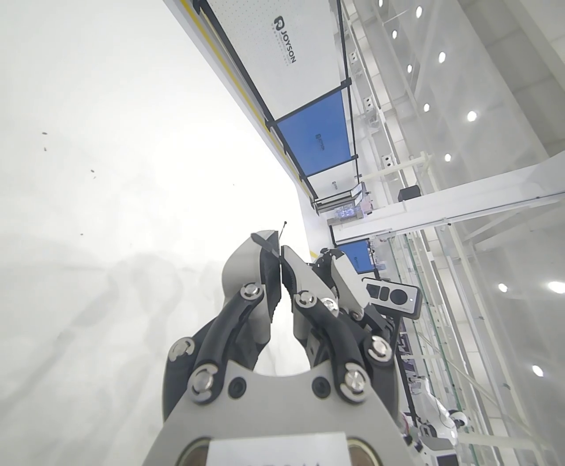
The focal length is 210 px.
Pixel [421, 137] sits 452 centimetres from the camera.
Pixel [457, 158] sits 362 centimetres from the camera.
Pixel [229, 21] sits 143 centimetres from the camera.
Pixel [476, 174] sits 331 centimetres from the camera.
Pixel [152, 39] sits 23 centimetres from the camera.
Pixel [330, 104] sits 214 centimetres from the camera.
